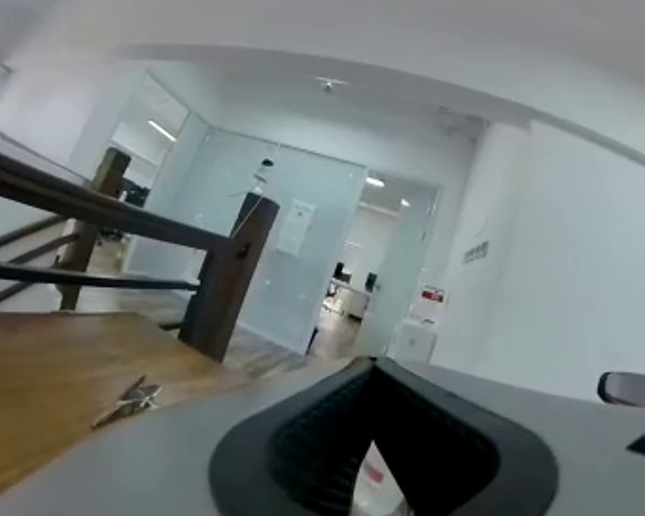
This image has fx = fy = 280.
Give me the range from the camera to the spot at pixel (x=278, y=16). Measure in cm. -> ~148.1 centimetres.
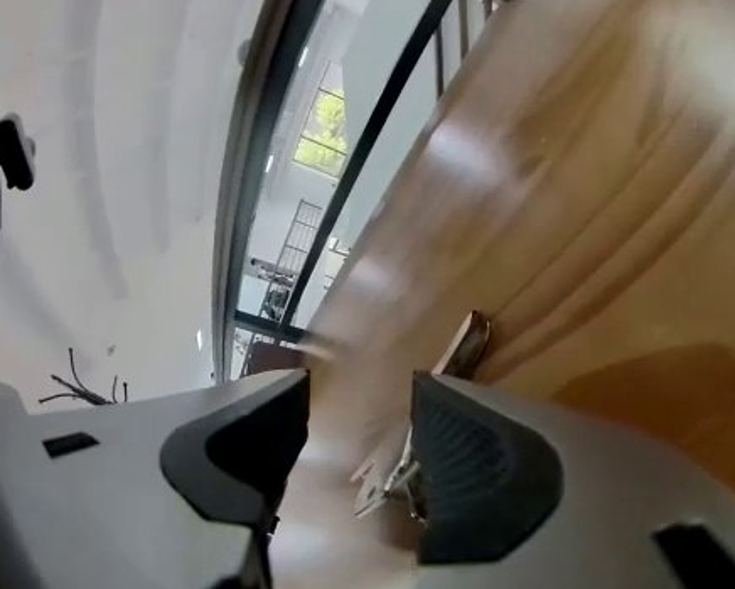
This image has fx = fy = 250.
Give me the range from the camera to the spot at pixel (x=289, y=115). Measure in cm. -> ~507.9 centimetres.
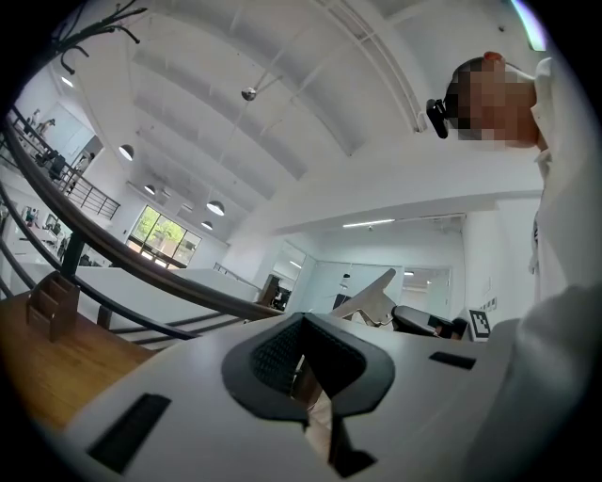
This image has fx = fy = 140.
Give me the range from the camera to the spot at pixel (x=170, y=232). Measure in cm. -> ~461.2 centimetres.
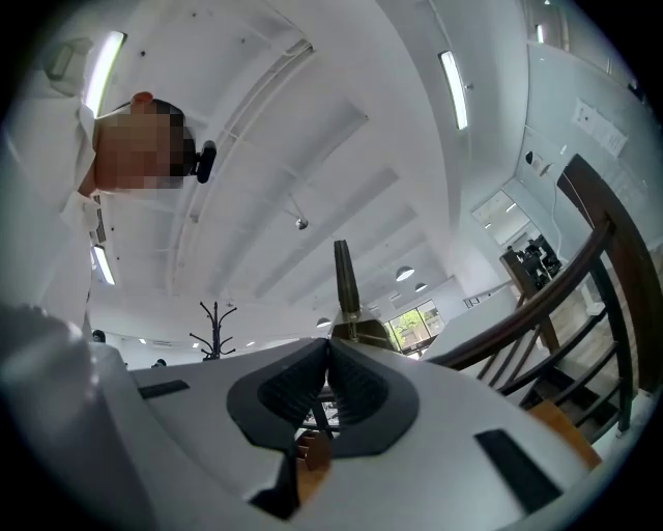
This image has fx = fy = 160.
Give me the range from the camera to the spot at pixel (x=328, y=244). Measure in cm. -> ~375.9 centimetres.
